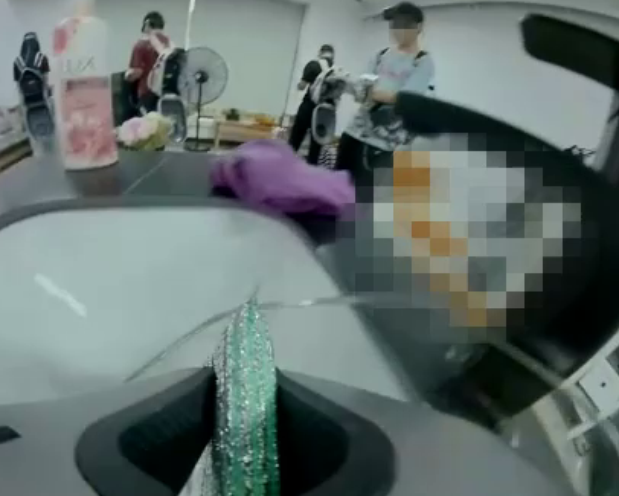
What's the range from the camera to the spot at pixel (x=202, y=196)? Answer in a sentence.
Seen from the camera, the spot at pixel (x=202, y=196) lies at a depth of 220 mm.

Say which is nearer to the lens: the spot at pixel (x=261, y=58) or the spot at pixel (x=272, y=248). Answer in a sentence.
Comparing the spot at pixel (x=261, y=58) with the spot at pixel (x=272, y=248), the nearer to the camera is the spot at pixel (x=272, y=248).

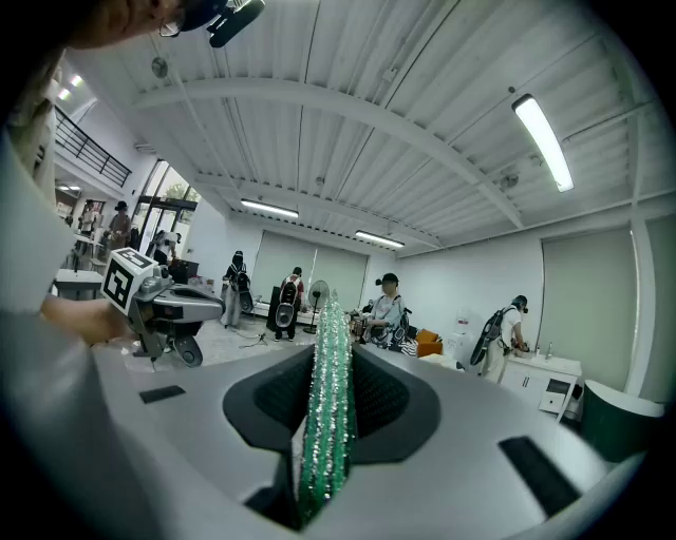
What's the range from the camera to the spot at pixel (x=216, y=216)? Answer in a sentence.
Seen from the camera, the spot at pixel (x=216, y=216) lies at a depth of 4194 mm.

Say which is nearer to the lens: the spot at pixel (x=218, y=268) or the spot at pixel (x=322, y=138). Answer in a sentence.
Comparing the spot at pixel (x=218, y=268) with the spot at pixel (x=322, y=138), the nearer to the camera is the spot at pixel (x=322, y=138).

